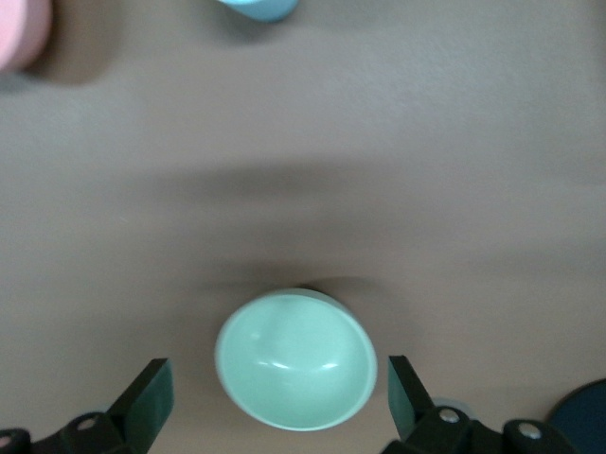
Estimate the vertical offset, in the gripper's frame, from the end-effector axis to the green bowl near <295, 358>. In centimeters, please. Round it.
down 9
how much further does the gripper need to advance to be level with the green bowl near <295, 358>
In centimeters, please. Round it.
18
